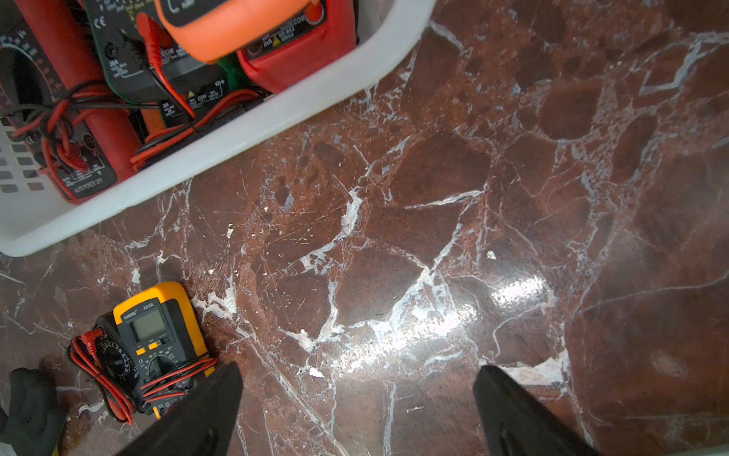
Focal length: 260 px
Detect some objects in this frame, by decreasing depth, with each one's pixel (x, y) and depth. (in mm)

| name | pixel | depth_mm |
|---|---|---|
| orange multimeter | [144, 355] | 272 |
| yellow digital multimeter | [158, 329] | 272 |
| red multimeter | [322, 32] | 142 |
| orange multimeter | [209, 30] | 109 |

